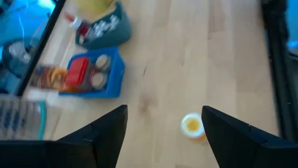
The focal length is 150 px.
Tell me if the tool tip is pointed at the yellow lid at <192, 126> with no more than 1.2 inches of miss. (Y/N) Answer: N.
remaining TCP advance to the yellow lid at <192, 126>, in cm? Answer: 4.7 centimetres along the approach axis.
